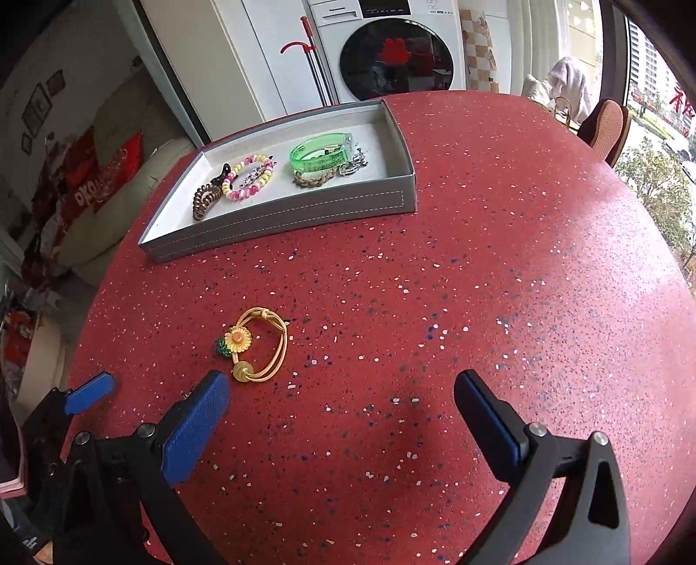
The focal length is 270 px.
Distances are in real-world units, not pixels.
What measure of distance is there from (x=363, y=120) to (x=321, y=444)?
373 millimetres

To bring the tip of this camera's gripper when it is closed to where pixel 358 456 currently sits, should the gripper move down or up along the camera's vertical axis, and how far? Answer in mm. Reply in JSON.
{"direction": "down", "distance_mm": 48}

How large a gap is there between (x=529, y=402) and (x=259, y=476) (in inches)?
6.33

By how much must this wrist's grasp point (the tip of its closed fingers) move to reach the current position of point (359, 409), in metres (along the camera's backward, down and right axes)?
(-0.009, 0.025, 0.009)

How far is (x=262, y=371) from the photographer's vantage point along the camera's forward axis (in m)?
0.151

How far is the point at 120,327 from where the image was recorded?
0.749 feet

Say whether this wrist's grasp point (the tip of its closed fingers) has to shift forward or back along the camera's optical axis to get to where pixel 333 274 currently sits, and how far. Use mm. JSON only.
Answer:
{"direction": "forward", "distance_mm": 60}

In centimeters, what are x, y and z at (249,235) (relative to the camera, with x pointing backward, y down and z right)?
(-22.8, -5.5, -8.2)

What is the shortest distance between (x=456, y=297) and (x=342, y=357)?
3.16 inches

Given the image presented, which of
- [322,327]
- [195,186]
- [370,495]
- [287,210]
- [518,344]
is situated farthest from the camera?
[195,186]

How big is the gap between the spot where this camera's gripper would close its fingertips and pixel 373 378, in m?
0.025

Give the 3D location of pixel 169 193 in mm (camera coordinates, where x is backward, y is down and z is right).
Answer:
(-284, -138, -227)

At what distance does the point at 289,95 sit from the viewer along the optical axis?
98.9 cm

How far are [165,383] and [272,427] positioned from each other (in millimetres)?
107

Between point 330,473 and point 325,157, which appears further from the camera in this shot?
point 325,157

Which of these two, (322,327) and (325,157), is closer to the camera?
(322,327)

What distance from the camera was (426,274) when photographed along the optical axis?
0.565 feet

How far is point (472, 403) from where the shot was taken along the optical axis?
89mm

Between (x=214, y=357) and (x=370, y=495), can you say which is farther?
(x=214, y=357)

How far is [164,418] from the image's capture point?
69 millimetres

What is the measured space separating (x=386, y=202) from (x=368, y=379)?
131 millimetres

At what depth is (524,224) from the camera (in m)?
0.174

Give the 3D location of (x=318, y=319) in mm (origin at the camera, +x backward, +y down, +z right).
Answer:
(-174, 15, -14)

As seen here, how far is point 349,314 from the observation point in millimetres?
170

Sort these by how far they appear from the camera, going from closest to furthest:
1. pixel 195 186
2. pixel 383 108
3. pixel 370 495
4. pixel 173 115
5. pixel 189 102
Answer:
1. pixel 370 495
2. pixel 383 108
3. pixel 195 186
4. pixel 189 102
5. pixel 173 115

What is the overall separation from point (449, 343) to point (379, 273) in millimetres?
67

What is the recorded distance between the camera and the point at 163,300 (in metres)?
0.226
